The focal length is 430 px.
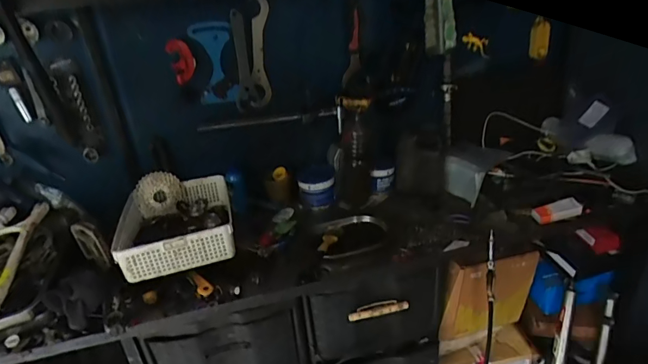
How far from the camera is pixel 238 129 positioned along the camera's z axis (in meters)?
1.203

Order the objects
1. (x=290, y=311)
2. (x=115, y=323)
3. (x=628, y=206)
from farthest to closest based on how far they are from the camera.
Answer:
(x=628, y=206), (x=290, y=311), (x=115, y=323)

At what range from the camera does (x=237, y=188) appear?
115.2 centimetres

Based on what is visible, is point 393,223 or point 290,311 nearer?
point 290,311

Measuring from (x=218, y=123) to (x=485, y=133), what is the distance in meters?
0.756

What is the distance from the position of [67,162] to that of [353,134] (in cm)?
71.5

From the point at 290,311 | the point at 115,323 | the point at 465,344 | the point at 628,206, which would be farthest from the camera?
the point at 465,344

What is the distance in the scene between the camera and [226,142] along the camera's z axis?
1.166 meters

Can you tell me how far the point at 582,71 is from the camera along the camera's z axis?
1.076m

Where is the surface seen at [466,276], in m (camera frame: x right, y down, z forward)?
(0.357, 0.238, 1.070)

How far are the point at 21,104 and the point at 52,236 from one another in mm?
311

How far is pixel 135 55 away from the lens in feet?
3.262

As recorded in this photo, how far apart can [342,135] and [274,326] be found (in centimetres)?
57.7

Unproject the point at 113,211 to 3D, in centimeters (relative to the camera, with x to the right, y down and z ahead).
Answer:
(-55.7, 7.8, 113.0)

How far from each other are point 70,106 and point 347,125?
69.1 centimetres

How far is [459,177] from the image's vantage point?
1.163m

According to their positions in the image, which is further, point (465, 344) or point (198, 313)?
point (465, 344)

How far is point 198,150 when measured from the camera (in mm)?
1147

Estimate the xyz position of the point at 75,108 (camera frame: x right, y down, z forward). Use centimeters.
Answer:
(-58.6, -17.2, 100.7)

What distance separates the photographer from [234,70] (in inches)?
42.47

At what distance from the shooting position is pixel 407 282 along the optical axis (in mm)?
976

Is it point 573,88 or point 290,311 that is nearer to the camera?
point 290,311

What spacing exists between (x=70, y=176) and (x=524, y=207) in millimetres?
1136
